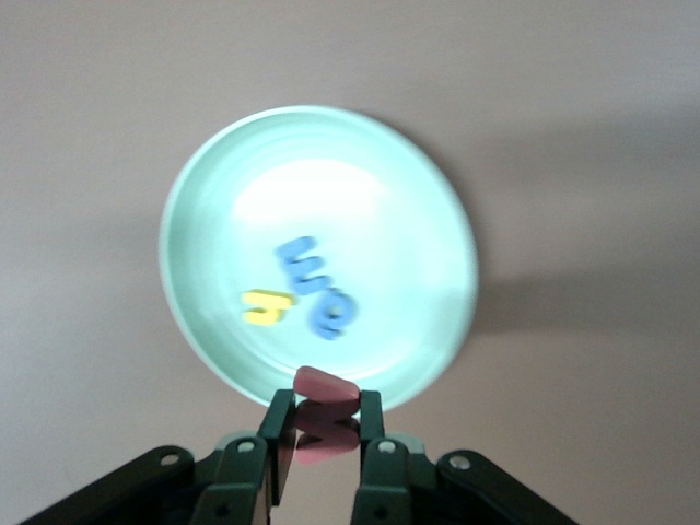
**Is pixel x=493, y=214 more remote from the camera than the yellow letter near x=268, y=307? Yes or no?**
No

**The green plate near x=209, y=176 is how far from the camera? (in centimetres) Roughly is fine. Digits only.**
27

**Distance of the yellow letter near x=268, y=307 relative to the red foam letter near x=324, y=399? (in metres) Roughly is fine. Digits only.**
0.15

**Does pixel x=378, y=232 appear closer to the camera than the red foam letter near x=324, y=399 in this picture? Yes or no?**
No

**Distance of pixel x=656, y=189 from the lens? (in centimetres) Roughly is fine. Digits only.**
23

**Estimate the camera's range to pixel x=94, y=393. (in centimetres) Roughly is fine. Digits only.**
36

